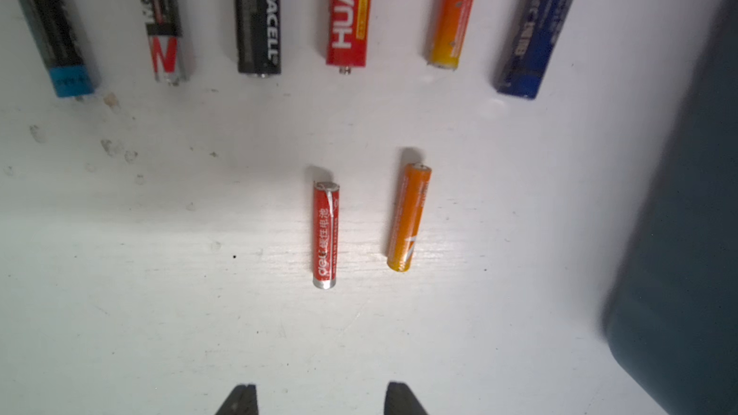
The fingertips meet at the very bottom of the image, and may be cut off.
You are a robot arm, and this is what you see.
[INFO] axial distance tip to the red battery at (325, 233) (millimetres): 48
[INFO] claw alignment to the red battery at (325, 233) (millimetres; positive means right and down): (0, -26)
